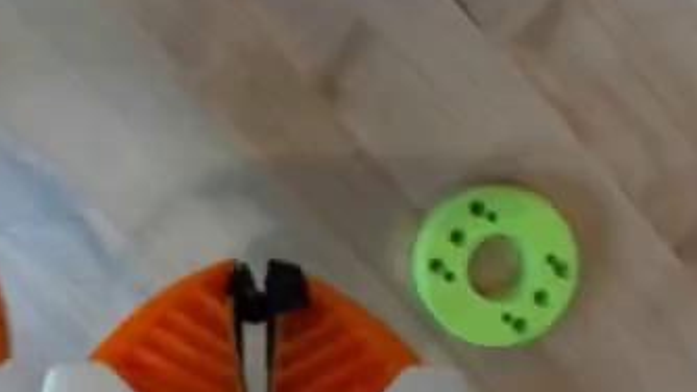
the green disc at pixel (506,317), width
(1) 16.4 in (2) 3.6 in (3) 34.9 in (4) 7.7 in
2
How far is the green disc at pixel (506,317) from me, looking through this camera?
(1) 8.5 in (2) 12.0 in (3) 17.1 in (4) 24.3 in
3
